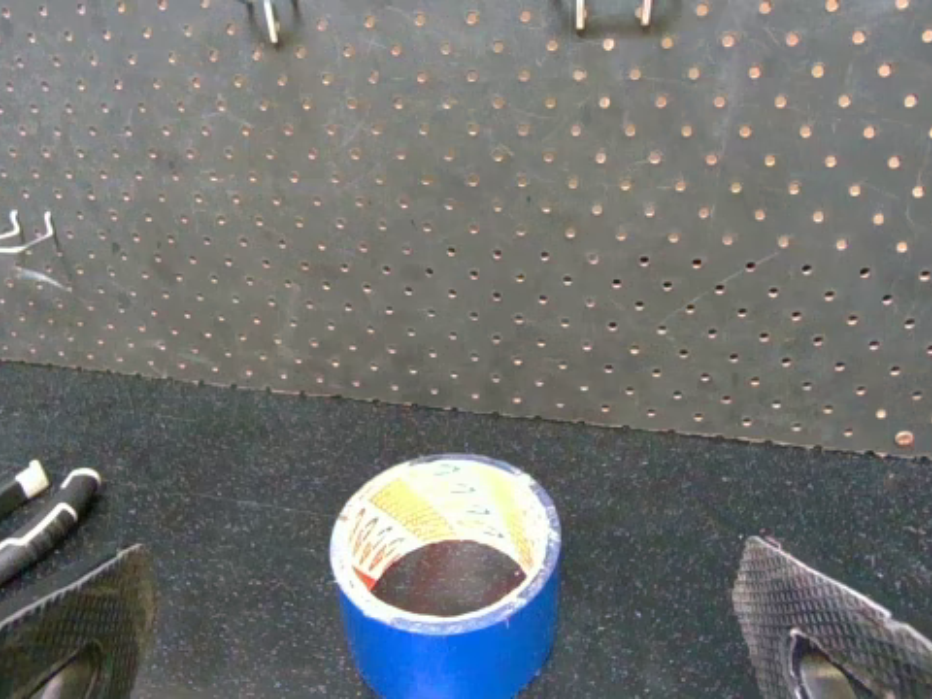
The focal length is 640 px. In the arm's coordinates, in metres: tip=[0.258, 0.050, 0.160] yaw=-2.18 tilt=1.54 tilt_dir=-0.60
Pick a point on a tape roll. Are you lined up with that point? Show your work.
Tape roll: at (451, 496)
Going straight down, the gripper lands: below the image
Offset right in the image ≈ -0.005 m
Offset up in the image ≈ 0.149 m
Image right, in the arm's axes = (cos(yaw), sin(yaw)) = (cos(-2.18), sin(-2.18)) = (-0.572, -0.820)
Image up, in the arm's axes = (-sin(yaw), cos(yaw)) = (0.820, -0.572)
Move = offset right · image right + offset up · image up = -0.005 · (-0.572, -0.820) + 0.149 · (0.820, -0.572) = (0.125, -0.081) m
Goal = tip + move = (0.258, 0.050) + (0.125, -0.081) = (0.383, -0.031) m
Length of the move = √(0.125² + (-0.081)²) = 0.149 m
Lined up (within 0.02 m)? 0.149 ≥ 0.02, so no
